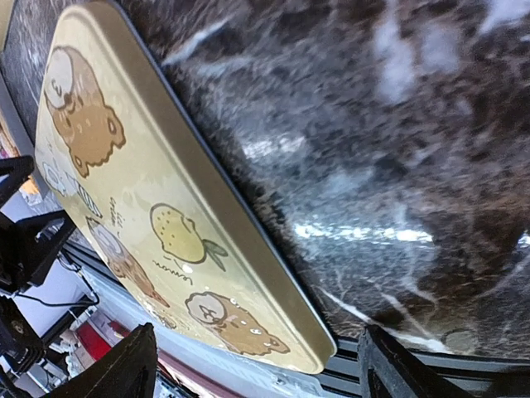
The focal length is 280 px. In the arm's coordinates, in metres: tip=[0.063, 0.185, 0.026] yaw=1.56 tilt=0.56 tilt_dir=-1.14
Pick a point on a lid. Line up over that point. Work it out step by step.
Lid: at (126, 163)
Going straight down, the gripper lands at: (271, 322)
Offset right in the image: about -0.061 m
Offset up in the image: about 0.051 m
Image right, in the arm's axes = (cos(yaw), sin(yaw)) = (cos(1.56), sin(1.56)) = (0.011, 1.000)
Image up, in the arm's axes = (-sin(yaw), cos(yaw)) = (-1.000, 0.011)
Move = offset right * image right + offset up * image up = -0.061 * (0.011, 1.000) + 0.051 * (-1.000, 0.011) = (-0.052, -0.060) m
Goal = tip + move = (0.063, 0.185) + (-0.052, -0.060) = (0.011, 0.125) m
Length of the move = sqrt((-0.052)^2 + (-0.060)^2) = 0.079 m
Lined up before the move (within 0.02 m)? 0.079 >= 0.02, so no
